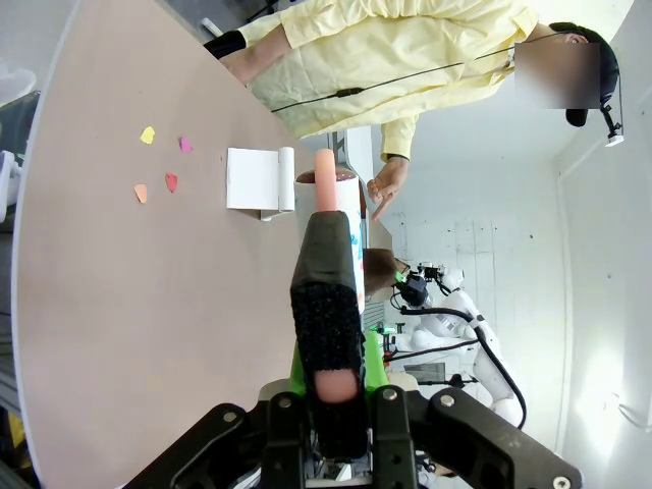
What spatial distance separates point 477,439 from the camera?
0.278ft

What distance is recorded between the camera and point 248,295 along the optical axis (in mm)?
626

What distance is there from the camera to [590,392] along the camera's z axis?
2692 millimetres

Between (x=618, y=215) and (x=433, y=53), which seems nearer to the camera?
(x=433, y=53)

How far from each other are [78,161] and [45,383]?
216mm

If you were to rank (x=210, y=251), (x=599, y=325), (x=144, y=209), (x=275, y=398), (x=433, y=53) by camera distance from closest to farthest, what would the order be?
(x=275, y=398), (x=144, y=209), (x=210, y=251), (x=433, y=53), (x=599, y=325)

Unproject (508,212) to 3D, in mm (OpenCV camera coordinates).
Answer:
(1894, -550, 3628)

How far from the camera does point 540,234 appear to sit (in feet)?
11.408

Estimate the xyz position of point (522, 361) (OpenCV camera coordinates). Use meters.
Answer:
(2.021, 1.042, 3.485)

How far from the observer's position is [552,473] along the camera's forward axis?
0.065 metres

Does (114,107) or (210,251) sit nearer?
(114,107)

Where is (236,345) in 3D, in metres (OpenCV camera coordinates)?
(-0.159, 0.136, 0.584)

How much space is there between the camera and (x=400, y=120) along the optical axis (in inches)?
37.76

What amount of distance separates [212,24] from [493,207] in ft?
10.675

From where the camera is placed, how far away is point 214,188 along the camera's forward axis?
0.537 meters

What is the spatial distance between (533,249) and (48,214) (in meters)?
4.024

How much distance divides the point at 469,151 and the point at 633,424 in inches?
117.93

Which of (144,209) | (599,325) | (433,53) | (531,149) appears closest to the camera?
(144,209)

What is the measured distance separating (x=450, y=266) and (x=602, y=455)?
253.0cm

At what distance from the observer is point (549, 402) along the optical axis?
3.316 meters

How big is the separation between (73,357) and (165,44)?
40.8cm

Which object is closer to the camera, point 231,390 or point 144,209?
point 144,209

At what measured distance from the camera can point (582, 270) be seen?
2.965 meters
